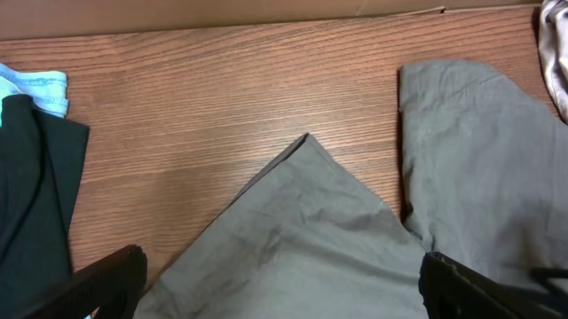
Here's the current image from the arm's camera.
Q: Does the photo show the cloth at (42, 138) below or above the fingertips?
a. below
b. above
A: b.
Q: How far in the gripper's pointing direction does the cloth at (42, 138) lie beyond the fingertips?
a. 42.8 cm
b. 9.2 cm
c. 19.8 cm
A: c.
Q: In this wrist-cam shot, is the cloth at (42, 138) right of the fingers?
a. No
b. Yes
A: a.
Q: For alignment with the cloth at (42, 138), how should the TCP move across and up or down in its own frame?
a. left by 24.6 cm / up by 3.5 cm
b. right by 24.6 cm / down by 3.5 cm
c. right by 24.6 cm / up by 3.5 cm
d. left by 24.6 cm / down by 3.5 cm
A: d.
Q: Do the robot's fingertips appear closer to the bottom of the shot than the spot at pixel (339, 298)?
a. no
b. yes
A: a.
